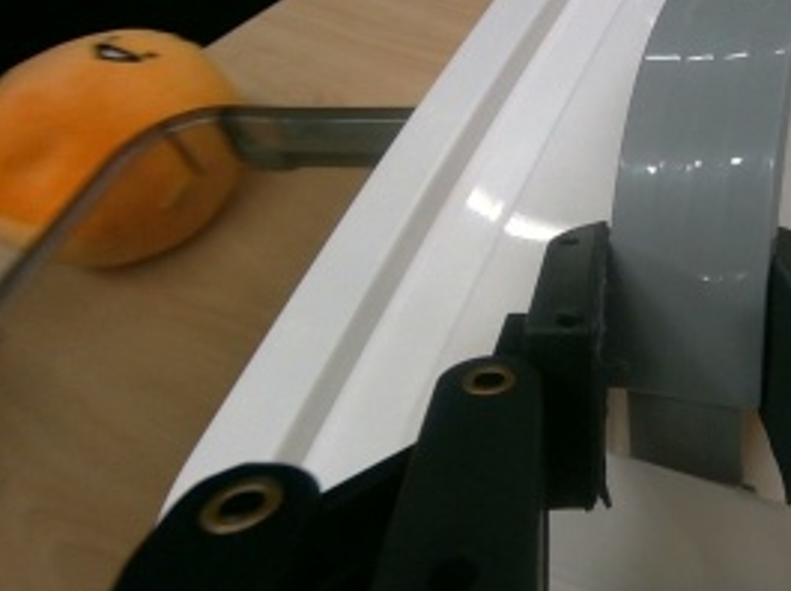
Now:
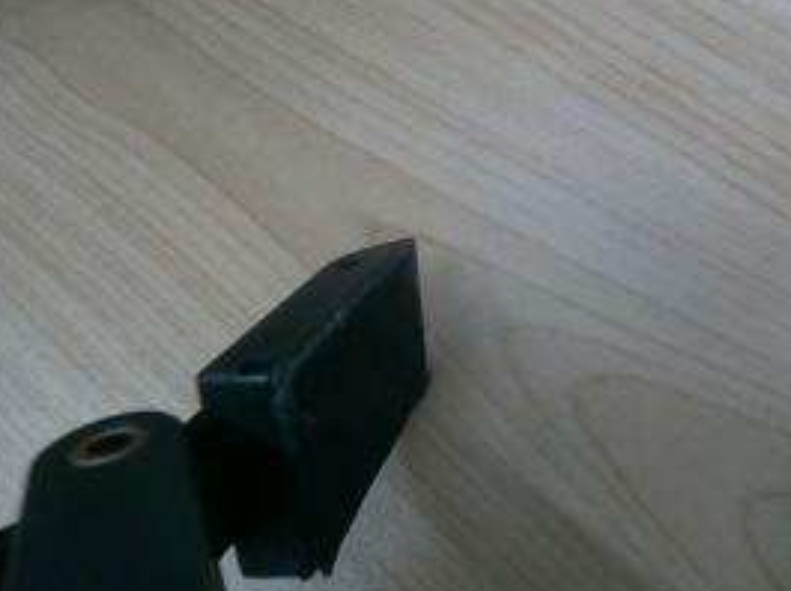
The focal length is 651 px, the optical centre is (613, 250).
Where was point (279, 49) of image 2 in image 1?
out of view
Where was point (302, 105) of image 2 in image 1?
out of view
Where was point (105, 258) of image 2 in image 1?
out of view
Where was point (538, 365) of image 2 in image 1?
out of view
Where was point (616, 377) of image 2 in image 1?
out of view
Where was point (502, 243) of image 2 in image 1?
out of view
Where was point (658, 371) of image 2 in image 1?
out of view
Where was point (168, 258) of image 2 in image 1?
out of view
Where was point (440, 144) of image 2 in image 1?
out of view
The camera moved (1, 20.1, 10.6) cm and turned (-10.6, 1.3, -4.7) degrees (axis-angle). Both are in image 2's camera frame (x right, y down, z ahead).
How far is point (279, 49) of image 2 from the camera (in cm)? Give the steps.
Match in image 1: out of view, so can't triangulate
Estimated depth ~ 13.4 cm
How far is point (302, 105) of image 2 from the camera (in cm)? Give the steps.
Match in image 1: out of view, so can't triangulate
Estimated depth ~ 12.7 cm
